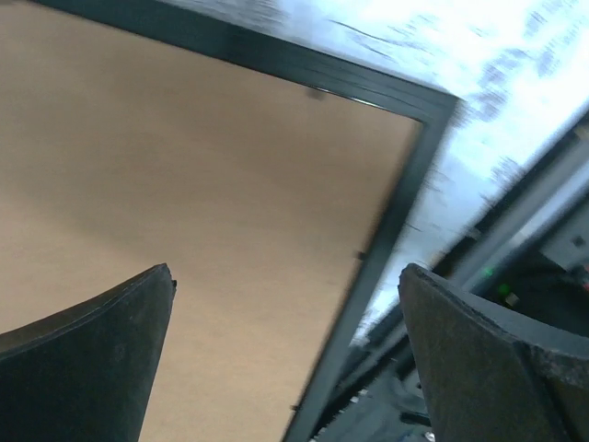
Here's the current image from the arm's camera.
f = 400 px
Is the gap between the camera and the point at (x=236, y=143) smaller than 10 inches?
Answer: Yes
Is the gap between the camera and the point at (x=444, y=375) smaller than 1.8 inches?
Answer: No
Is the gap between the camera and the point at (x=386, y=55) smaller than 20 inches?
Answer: Yes
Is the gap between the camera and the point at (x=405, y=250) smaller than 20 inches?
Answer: Yes
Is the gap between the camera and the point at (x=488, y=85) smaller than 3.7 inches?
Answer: No
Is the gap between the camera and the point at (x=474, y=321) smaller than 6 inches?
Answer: Yes
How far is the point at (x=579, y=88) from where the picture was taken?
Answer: 8.2 inches
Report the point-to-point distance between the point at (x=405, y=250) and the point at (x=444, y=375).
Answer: 5.6 inches
